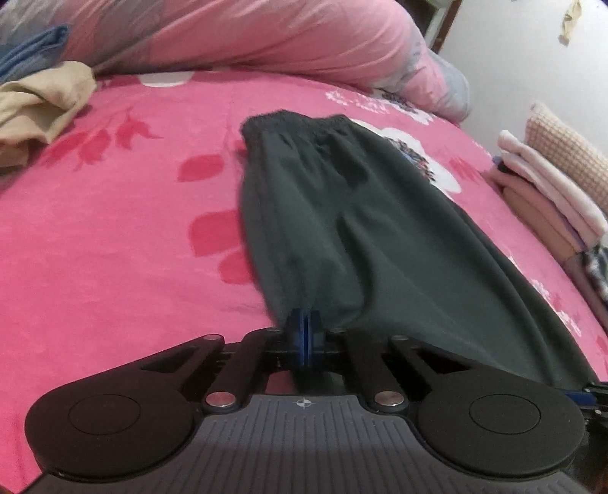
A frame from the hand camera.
Query: Need the farther of the dark trousers at pixel (364, 236) and the spot at (344, 196) from the camera.
Result: the spot at (344, 196)
Query: I need the actual distance from the dark trousers at pixel (364, 236) to the spot at (477, 264), not the on-screen one. Roughly is fine.
Result: around 4 inches
Query: How far into the scene is the spot at (521, 85), counting from the camera? Roughly is fine.
Result: around 40 inches
